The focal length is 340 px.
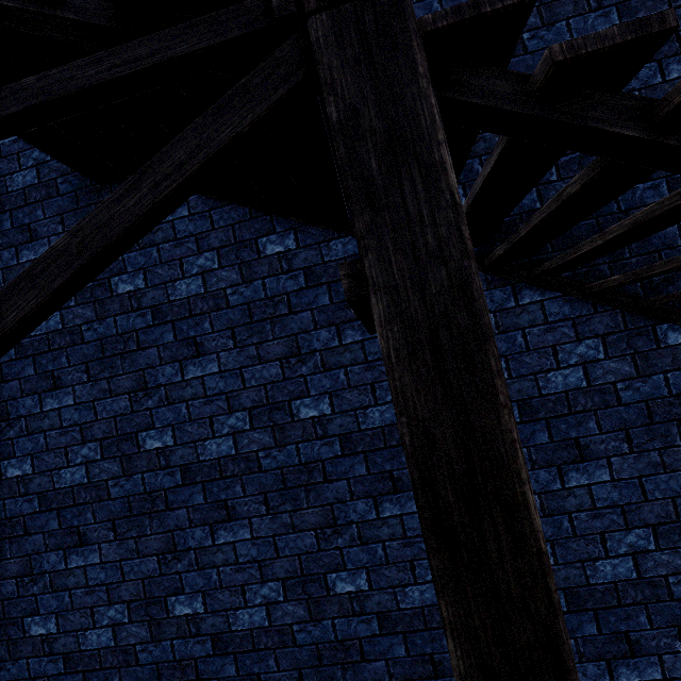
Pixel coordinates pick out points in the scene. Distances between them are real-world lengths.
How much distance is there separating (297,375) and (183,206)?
6.30ft

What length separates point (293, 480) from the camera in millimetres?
2984

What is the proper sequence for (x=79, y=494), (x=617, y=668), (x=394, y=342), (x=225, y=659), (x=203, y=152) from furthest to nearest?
1. (x=79, y=494)
2. (x=225, y=659)
3. (x=617, y=668)
4. (x=203, y=152)
5. (x=394, y=342)

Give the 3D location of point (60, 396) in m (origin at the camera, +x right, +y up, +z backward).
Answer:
(-2.71, -0.54, -3.30)

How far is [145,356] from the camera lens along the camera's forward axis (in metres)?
3.20

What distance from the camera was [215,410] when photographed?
10.2 ft

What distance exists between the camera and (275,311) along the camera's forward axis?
306cm

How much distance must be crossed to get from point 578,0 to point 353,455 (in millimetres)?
4256

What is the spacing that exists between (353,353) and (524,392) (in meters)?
1.43

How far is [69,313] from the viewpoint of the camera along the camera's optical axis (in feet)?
10.9

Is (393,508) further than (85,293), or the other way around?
(85,293)

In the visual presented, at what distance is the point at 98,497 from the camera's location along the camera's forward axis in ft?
10.5

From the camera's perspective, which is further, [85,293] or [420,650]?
[85,293]

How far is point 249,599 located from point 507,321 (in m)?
3.27

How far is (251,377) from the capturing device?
3.06 metres

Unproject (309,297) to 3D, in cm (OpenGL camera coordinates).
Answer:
(-28, 38, -303)

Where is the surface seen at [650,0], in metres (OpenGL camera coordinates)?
(2.52, 2.76, -2.77)

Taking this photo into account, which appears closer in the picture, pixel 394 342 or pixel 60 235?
pixel 394 342

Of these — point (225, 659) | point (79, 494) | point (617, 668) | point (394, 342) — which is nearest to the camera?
point (394, 342)

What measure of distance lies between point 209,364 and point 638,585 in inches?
154

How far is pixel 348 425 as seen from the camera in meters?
2.94

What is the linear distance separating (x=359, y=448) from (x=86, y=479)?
262cm

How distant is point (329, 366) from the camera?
117 inches
